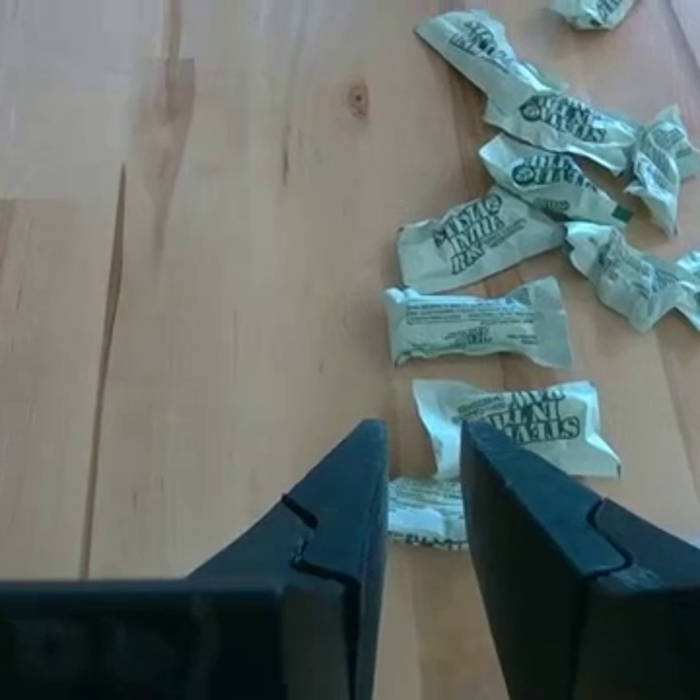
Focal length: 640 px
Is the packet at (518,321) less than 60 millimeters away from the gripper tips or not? No
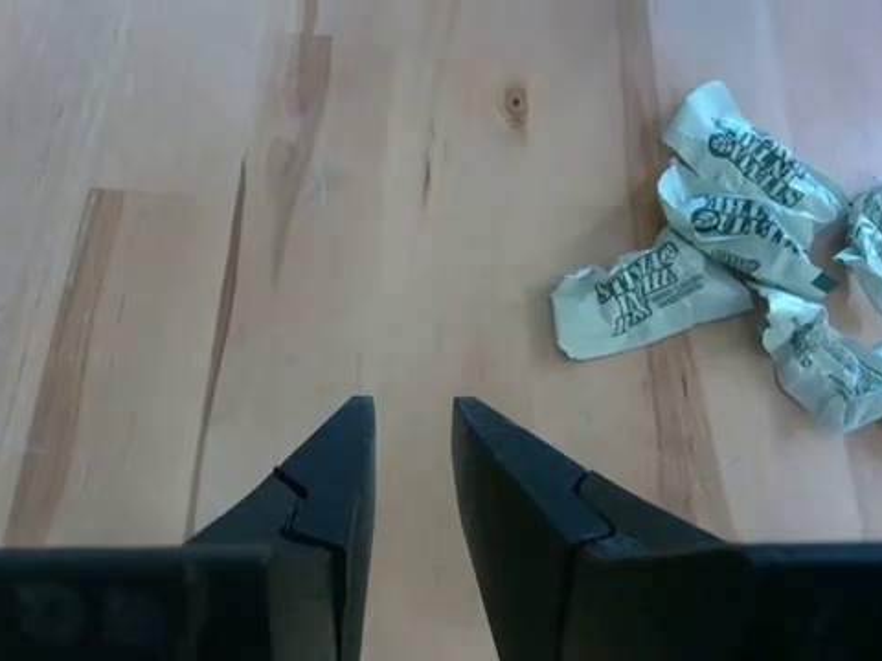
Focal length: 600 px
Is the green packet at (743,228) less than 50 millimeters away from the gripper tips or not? No
